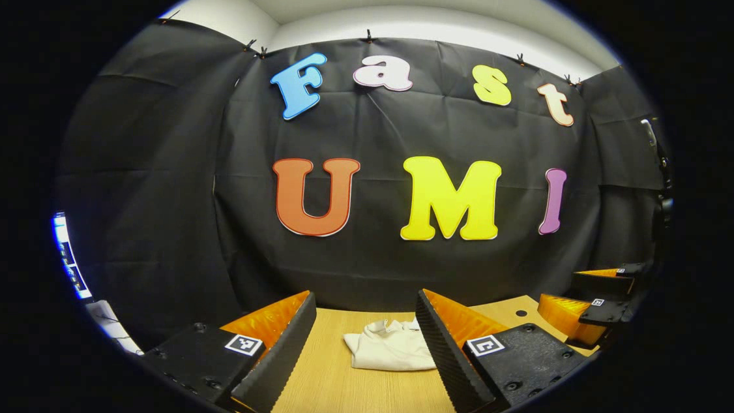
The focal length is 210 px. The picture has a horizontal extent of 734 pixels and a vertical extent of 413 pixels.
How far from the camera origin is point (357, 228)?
0.615 metres

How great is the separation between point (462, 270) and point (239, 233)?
779 millimetres

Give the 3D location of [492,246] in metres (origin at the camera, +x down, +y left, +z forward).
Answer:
(0.151, -0.417, 0.594)

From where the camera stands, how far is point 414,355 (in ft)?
1.192

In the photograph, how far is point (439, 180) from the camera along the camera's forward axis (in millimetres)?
589

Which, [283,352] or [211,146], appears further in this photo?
[211,146]

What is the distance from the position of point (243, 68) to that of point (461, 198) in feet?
3.533

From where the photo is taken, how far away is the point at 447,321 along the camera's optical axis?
0.315 feet

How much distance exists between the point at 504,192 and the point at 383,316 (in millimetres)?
615

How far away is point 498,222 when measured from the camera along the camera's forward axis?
58.7 centimetres

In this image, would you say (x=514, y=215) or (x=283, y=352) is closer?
(x=283, y=352)

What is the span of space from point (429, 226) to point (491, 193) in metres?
0.243

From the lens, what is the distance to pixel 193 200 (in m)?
0.522

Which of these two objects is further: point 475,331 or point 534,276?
point 534,276

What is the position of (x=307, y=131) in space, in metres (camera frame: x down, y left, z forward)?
(-0.271, 0.191, 0.608)

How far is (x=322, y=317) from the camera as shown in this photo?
0.578 metres

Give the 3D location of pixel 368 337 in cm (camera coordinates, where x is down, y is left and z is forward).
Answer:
(37.6, -0.2, 43.1)

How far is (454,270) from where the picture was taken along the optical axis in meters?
0.607

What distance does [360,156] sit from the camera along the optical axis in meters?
0.604

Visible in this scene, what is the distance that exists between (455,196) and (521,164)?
0.993ft

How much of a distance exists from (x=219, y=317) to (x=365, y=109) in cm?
98.3
